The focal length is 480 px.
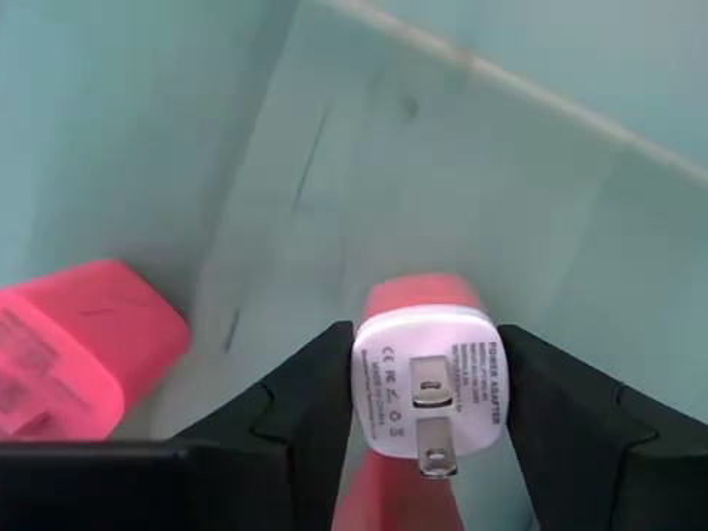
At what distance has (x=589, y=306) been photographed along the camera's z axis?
4.80 inches

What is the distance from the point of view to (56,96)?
0.119 m

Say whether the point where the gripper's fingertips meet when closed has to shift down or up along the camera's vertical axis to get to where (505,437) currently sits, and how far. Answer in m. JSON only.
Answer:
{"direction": "down", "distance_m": 0.028}

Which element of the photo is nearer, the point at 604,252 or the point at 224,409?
the point at 224,409

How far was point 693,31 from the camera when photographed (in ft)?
0.355

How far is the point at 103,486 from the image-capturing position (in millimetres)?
36

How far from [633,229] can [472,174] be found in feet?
0.146

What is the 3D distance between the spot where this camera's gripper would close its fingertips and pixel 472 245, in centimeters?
3.1

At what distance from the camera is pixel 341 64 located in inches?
4.49

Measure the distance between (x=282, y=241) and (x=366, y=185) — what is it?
0.084 feet

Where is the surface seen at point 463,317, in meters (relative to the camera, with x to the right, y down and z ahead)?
(0.021, 0.010, 0.089)

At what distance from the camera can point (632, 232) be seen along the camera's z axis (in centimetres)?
11.8

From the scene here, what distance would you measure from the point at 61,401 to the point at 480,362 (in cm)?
7.8

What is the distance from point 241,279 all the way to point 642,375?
111 mm

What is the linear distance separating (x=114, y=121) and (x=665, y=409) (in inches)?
5.04

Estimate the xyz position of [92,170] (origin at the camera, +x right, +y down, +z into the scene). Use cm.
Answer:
(-6.4, -2.3, 12.1)

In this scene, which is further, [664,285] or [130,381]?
[664,285]

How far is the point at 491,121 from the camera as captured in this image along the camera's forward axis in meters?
0.115

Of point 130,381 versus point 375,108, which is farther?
point 375,108

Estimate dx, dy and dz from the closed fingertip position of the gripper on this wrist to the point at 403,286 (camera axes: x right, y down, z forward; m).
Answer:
(-0.007, -0.015, 0.000)

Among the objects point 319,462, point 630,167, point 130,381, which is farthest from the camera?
point 630,167

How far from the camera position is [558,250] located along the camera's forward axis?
12.0 cm

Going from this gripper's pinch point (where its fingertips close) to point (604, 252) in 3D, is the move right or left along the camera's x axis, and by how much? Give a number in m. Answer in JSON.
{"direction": "right", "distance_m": 0.047}

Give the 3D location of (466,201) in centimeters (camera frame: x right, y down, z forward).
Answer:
(2.9, -1.6, 11.9)

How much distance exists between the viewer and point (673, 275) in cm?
11.9

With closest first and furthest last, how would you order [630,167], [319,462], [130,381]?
[319,462], [130,381], [630,167]
